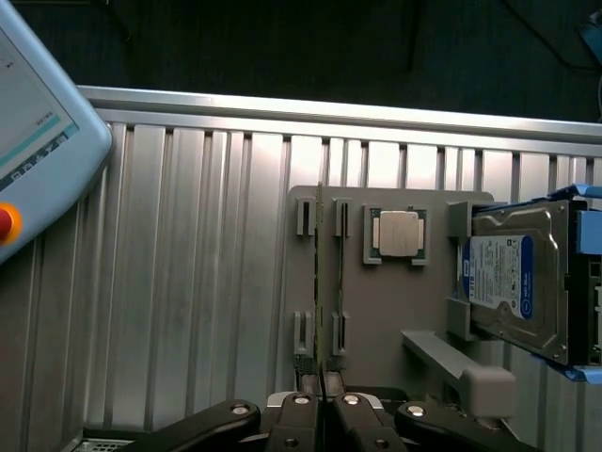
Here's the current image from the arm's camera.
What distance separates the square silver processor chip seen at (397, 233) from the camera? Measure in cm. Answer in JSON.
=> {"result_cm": 35.2}
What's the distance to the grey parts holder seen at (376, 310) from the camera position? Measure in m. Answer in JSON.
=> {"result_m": 0.362}
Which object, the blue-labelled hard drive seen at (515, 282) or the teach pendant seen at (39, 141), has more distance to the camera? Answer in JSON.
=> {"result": "teach pendant"}
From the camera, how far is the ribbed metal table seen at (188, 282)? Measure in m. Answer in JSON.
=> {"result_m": 0.368}
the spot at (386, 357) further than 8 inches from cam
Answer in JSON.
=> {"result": true}
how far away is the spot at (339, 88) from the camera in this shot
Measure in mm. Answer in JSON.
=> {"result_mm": 1252}
